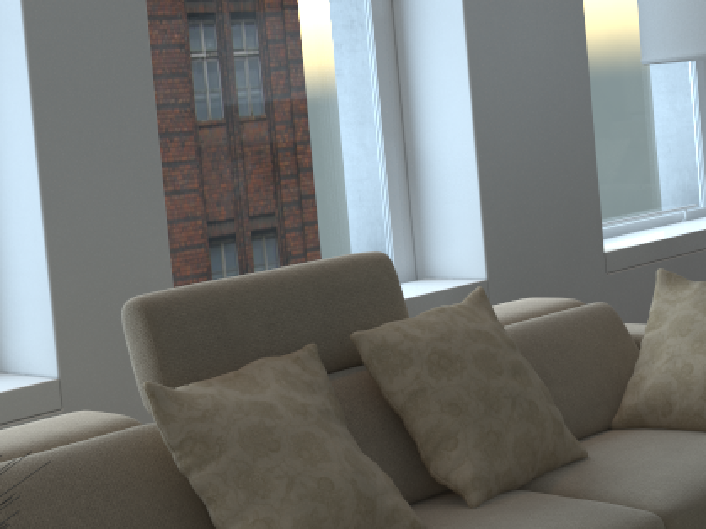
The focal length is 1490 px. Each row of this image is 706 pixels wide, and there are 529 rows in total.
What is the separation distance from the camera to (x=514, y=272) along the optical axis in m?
5.24

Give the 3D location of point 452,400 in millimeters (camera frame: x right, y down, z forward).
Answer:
(228, 309, 3444)

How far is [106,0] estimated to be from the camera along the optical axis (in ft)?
13.1

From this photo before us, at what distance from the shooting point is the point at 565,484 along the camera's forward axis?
352 cm

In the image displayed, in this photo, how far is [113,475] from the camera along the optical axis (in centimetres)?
298

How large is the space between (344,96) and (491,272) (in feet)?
2.58

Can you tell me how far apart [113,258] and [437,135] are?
1563 millimetres

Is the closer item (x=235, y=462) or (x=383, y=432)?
(x=235, y=462)

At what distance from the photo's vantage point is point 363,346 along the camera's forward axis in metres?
3.45

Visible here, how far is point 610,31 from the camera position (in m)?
6.22

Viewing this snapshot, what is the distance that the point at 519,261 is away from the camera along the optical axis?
525 centimetres

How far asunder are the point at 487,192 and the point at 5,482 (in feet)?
8.60

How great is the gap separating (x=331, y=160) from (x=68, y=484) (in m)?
2.33

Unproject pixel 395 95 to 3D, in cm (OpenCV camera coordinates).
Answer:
(15, -60, 527)

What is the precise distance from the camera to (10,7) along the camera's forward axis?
384cm

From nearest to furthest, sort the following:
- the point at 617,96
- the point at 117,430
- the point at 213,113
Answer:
1. the point at 117,430
2. the point at 213,113
3. the point at 617,96

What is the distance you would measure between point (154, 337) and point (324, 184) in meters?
1.92

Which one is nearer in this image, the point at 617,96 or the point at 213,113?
the point at 213,113

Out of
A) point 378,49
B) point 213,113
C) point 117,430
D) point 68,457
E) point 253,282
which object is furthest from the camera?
point 378,49

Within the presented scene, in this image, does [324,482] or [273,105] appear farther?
[273,105]

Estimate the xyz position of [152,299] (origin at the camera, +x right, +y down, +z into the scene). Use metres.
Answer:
(-0.43, 0.07, 3.22)

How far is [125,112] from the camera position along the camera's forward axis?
4.04 meters

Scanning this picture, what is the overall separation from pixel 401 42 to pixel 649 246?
1.35m
